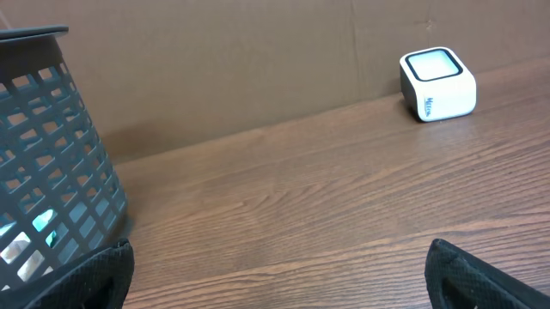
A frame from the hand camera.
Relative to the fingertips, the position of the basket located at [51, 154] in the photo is higher.
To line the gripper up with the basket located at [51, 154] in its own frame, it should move 23.2 centimetres to the left and 5.3 centimetres down.
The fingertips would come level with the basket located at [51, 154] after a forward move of 18.6 centimetres.
